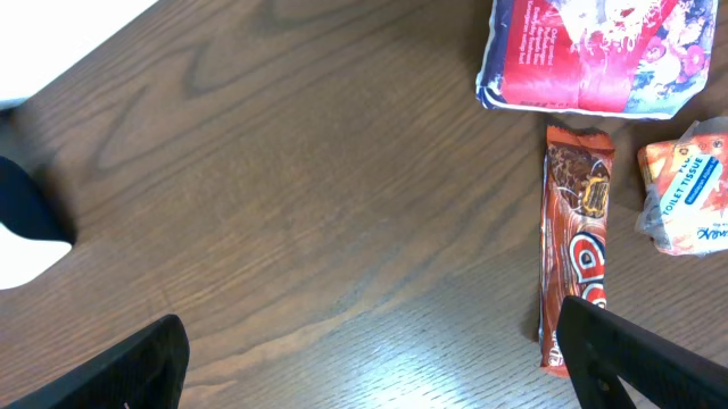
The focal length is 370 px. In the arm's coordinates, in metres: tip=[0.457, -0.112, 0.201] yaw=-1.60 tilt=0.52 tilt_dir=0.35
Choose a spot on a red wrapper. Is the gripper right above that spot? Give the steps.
Red wrapper: pixel (580, 155)
Spot straight below the gripper: (414, 258)
Gap right in the picture: about 0.121 m
Gap up in the picture: about 0.078 m
Picture right, in the arm's axes = (cos(yaw), sin(yaw)) = (cos(-1.60), sin(-1.60)) = (-0.029, -1.000)
Picture up, in the arm's axes = (-sin(yaw), cos(yaw)) = (1.000, -0.029)
Move = gap right * picture right + gap up * picture up = 0.121 * (-0.029, -1.000) + 0.078 * (1.000, -0.029) = (0.074, -0.123) m
New position = tip + move = (0.457, -0.112) + (0.074, -0.123) = (0.531, -0.235) m
Length of the move = sqrt(0.074^2 + (-0.123)^2) = 0.144 m
Lined up (within 0.02 m)? 0.144 >= 0.02, so no
